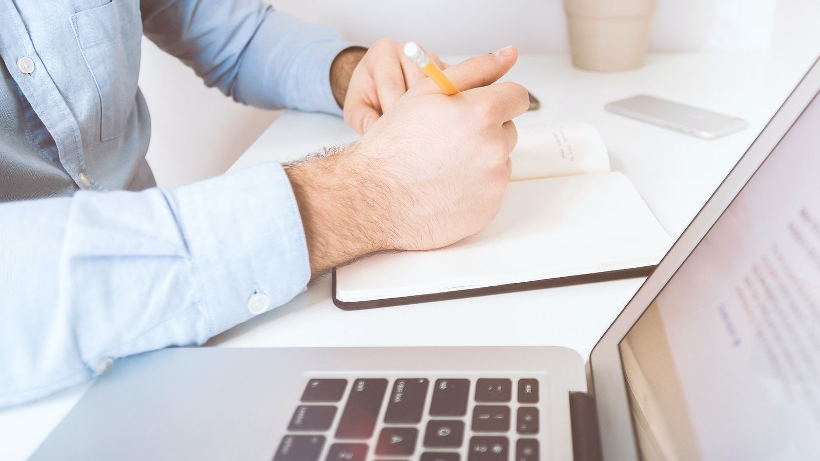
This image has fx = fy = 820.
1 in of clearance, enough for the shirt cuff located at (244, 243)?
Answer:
No.
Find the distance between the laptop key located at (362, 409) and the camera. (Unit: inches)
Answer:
Depth: 14.6 in.
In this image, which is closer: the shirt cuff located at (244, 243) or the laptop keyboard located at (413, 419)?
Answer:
The laptop keyboard is closer.
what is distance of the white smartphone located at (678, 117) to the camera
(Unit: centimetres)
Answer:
Somewhere near 69.7 cm.
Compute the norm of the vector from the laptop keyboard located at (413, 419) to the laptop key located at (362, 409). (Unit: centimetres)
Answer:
That's roughly 2.5 cm.
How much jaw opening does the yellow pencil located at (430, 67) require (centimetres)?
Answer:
0.8 cm, roughly.
